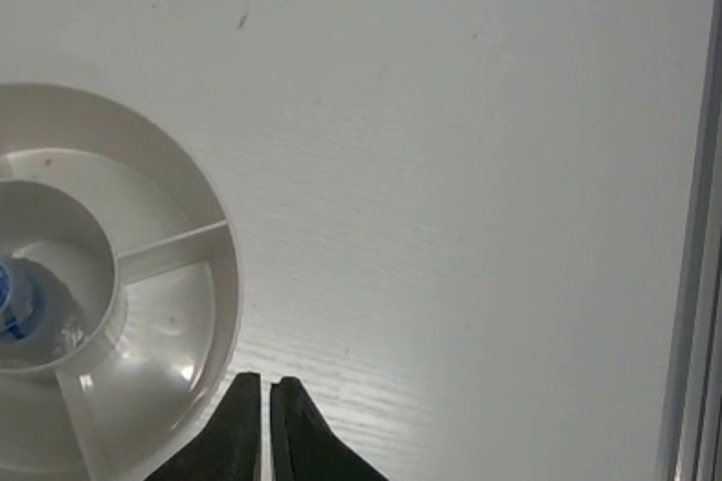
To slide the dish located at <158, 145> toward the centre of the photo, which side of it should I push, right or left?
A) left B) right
A
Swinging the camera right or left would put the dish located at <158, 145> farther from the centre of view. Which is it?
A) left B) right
B
